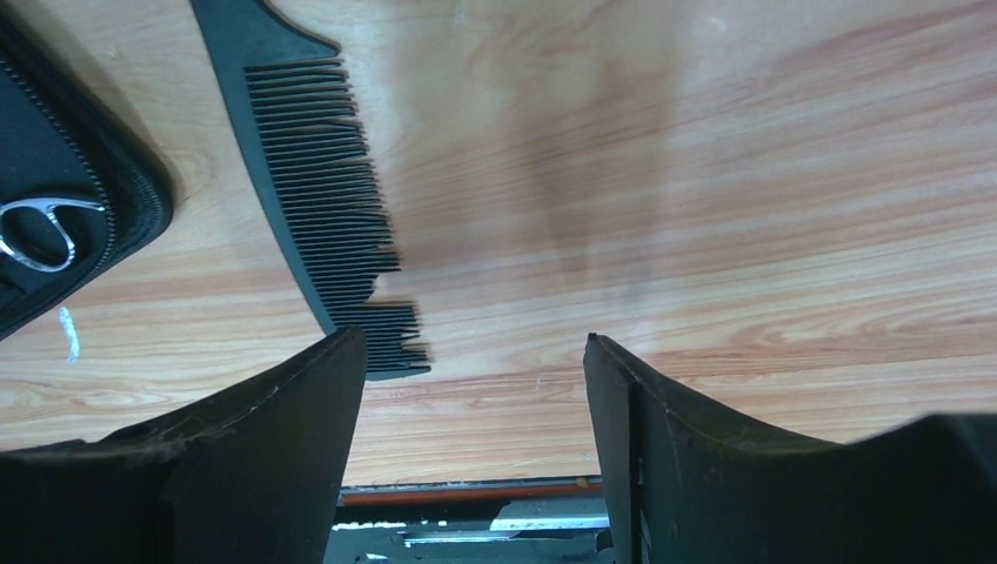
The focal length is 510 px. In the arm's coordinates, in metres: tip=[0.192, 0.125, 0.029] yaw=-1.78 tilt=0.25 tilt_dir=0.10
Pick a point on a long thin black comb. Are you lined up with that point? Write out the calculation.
Long thin black comb: pixel (279, 67)
Going straight down, the gripper lands at: (480, 300)
Error right in the picture ≈ -0.047 m
Error up in the picture ≈ 0.072 m
Picture right, in the arm's axes = (cos(yaw), sin(yaw)) = (cos(-1.78), sin(-1.78)) = (-0.208, -0.978)
Picture up, in the arm's axes = (-sin(yaw), cos(yaw)) = (0.978, -0.208)
Move = error right · picture right + error up · picture up = -0.047 · (-0.208, -0.978) + 0.072 · (0.978, -0.208) = (0.080, 0.031) m
New position = tip + move = (0.192, 0.125) + (0.080, 0.031) = (0.272, 0.156) m
Length of the move = √(0.080² + 0.031²) = 0.086 m
Lined up (within 0.02 m)? 0.086 ≥ 0.02, so no
